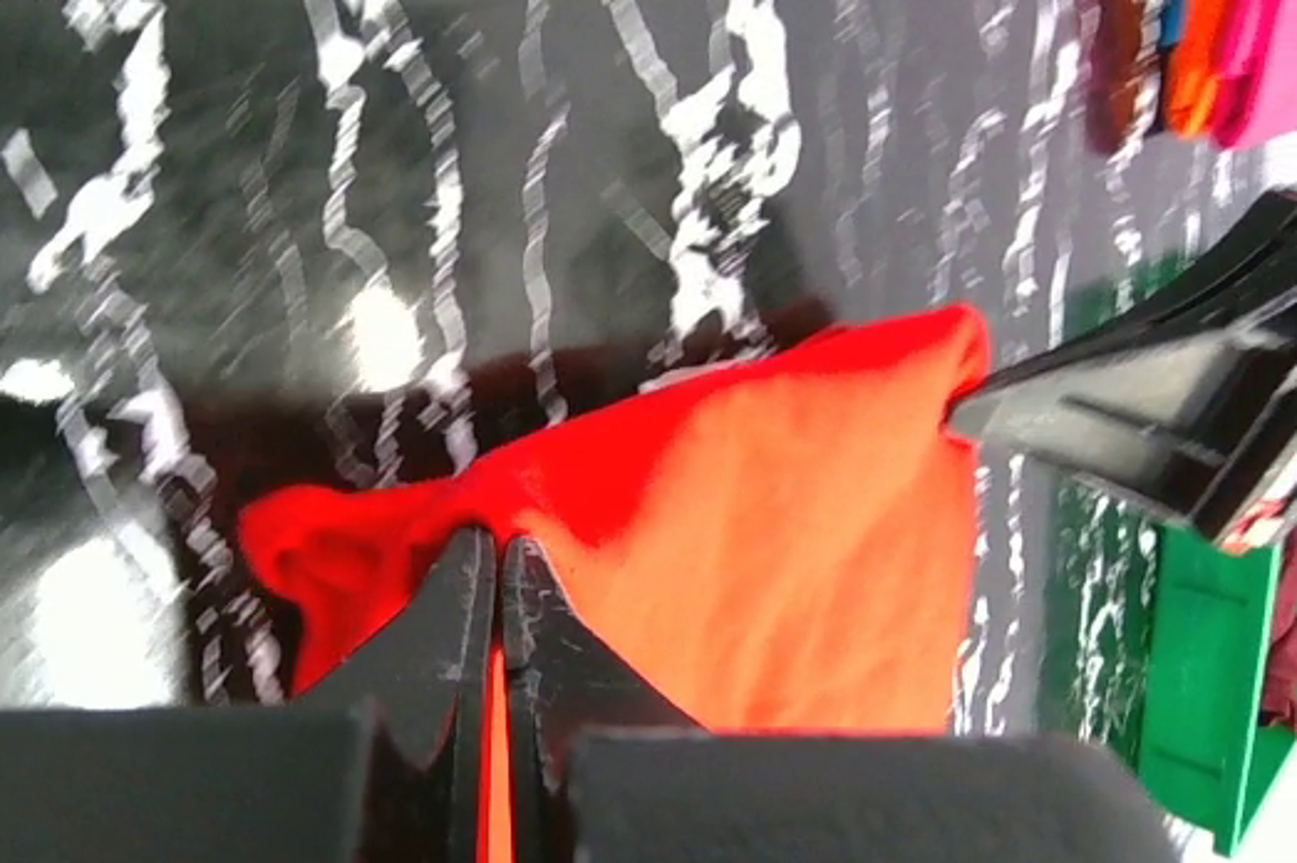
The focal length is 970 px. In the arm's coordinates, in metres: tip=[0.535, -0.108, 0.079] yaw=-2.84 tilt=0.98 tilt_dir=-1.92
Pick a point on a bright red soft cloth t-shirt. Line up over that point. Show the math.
Bright red soft cloth t-shirt: pixel (755, 526)
Spot straight below the gripper: (343, 512)
Offset right in the image ~ 0.115 m
Offset up in the image ~ -0.018 m
Image right, in the arm's axes = (cos(yaw), sin(yaw)) = (cos(-2.84), sin(-2.84)) = (-0.955, -0.297)
Image up, in the arm's axes = (-sin(yaw), cos(yaw)) = (0.297, -0.955)
Move = offset right * image right + offset up * image up = 0.115 * (-0.955, -0.297) + (-0.018) * (0.297, -0.955) = (-0.115, -0.017) m
New position = tip + move = (0.535, -0.108) + (-0.115, -0.017) = (0.420, -0.125) m
Length of the move = sqrt((-0.115)**2 + (-0.017)**2) = 0.116 m
Lined up to begin with (within 0.02 m)? 0.116 >= 0.02, so no
